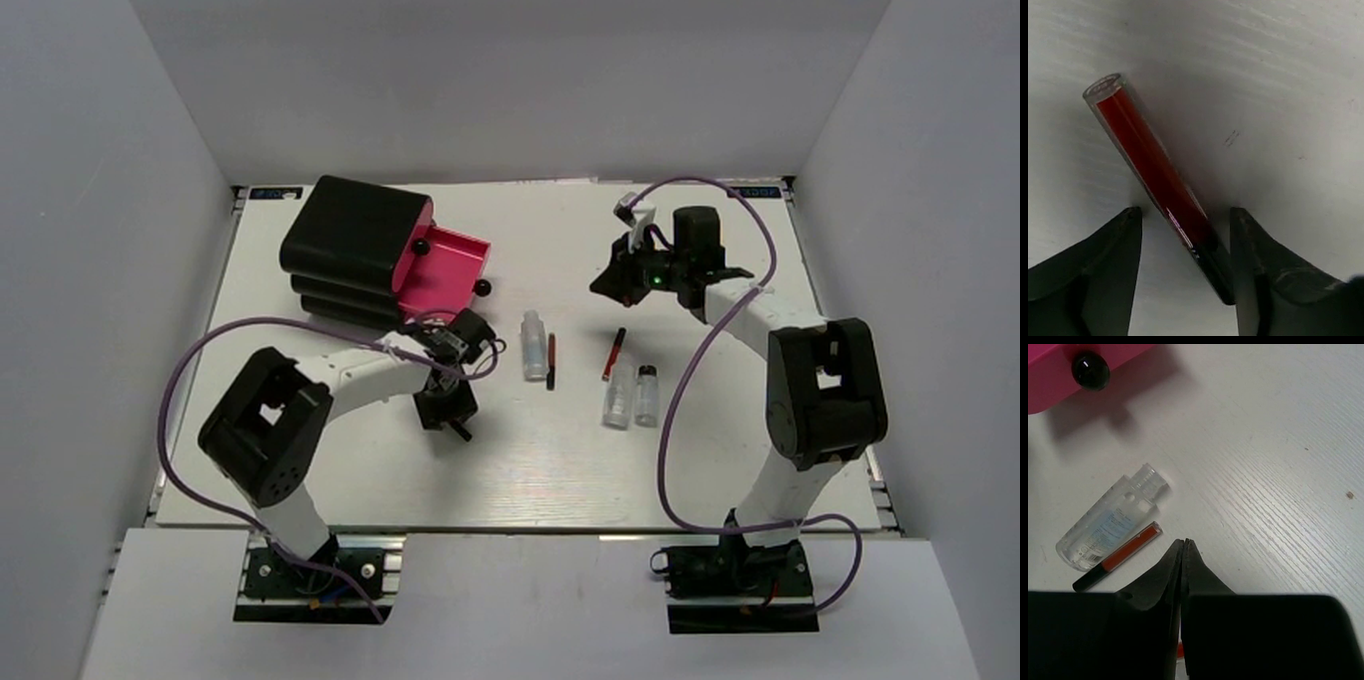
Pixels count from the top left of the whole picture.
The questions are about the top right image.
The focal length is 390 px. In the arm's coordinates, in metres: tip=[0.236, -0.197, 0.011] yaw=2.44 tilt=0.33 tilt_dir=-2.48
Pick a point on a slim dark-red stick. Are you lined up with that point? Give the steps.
Slim dark-red stick: at (1149, 163)
Where the gripper would land: (1184, 215)
Gap right in the image ≈ -0.011 m
Gap up in the image ≈ 0.029 m
Image right, in the arm's axes = (cos(yaw), sin(yaw)) = (cos(2.44), sin(2.44)) = (-0.764, 0.645)
Image up, in the arm's axes = (-sin(yaw), cos(yaw)) = (-0.645, -0.764)
Move = gap right × image right + gap up × image up = -0.011 × (-0.764, 0.645) + 0.029 × (-0.645, -0.764) = (-0.010, -0.029) m
Target = tip + move = (0.236, -0.197) + (-0.010, -0.029) = (0.226, -0.226) m
Length of the move = √((-0.010)² + (-0.029)²) = 0.031 m
Lined up (within 0.02 m)? 0.031 ≥ 0.02, so no
